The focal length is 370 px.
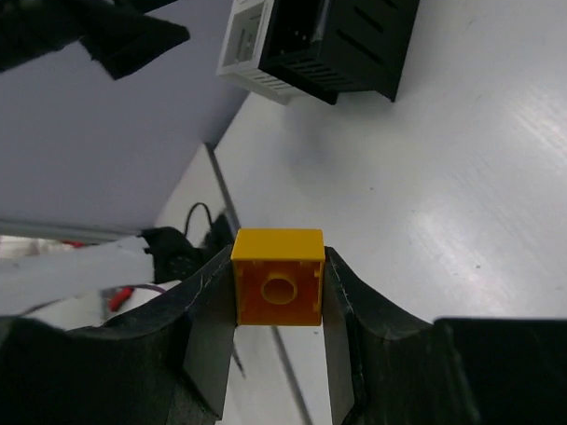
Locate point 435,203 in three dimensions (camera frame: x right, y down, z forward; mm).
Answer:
(155, -9, 370)

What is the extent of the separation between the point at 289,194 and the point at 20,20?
0.362 m

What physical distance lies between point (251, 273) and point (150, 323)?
2.23 inches

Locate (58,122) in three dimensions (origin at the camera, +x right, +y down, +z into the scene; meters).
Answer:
(-0.399, -0.160, 0.653)

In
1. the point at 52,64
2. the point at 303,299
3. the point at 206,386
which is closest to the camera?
the point at 206,386

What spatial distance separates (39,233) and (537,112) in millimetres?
889

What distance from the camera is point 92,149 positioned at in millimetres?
715

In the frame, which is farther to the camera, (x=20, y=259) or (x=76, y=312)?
(x=76, y=312)

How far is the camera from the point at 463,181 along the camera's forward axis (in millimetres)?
351

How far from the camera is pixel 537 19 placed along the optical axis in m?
0.319

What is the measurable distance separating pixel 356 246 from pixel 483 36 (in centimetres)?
25.9

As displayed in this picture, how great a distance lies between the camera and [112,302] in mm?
1022

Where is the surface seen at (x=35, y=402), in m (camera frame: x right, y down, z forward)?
(-0.025, 0.019, 0.037)

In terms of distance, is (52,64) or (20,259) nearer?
(20,259)

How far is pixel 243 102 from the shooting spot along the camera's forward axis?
29.61 inches

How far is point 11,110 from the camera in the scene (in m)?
0.611

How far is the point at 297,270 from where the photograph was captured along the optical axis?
0.127m

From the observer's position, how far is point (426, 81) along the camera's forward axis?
0.398 meters

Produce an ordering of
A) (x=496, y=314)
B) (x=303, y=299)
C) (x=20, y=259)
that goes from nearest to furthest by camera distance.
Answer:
(x=303, y=299)
(x=496, y=314)
(x=20, y=259)

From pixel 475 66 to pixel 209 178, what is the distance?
522 mm

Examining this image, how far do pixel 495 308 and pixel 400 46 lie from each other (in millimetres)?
299

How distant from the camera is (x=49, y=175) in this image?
72.2cm

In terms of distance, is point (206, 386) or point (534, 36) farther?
point (534, 36)
